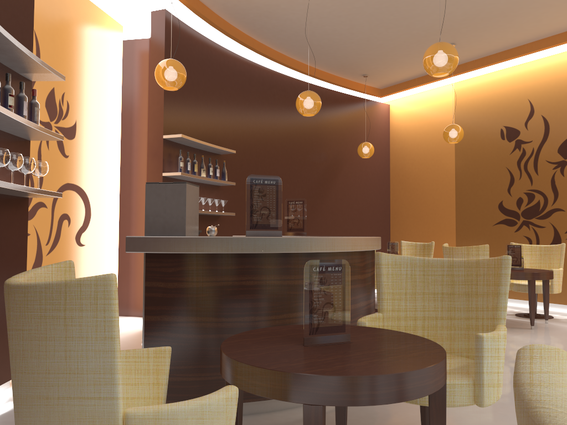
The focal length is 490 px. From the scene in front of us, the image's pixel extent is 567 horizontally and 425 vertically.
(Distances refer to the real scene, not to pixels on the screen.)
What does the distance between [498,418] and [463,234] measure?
600 centimetres

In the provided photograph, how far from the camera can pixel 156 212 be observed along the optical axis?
10.1 ft

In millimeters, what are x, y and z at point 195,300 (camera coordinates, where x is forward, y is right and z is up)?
(2972, -535, -531)

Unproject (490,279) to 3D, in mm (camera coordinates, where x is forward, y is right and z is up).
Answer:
(2546, 1075, -346)

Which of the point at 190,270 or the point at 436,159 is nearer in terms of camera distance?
the point at 190,270

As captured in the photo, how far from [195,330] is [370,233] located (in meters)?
7.03

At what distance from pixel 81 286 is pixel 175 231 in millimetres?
1892

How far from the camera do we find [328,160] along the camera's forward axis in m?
8.97

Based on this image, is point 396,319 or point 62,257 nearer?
point 396,319

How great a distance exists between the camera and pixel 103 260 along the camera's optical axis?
19.4 ft

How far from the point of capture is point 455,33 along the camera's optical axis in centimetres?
701

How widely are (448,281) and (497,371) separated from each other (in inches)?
24.8

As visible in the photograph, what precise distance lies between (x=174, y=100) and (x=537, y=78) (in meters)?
5.60

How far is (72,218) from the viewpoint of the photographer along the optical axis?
210 inches

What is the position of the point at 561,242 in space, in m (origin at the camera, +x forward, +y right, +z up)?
(7.31, 4.14, -0.45)

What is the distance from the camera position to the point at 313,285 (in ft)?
6.40

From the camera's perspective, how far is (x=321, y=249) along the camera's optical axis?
321 centimetres

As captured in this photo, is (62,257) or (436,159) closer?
(62,257)

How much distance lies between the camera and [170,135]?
5752 mm

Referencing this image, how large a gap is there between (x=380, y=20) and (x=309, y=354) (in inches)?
231

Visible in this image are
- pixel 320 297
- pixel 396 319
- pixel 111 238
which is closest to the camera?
pixel 320 297

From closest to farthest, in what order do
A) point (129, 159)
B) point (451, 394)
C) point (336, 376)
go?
point (336, 376) < point (451, 394) < point (129, 159)

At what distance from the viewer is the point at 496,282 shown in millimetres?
2473
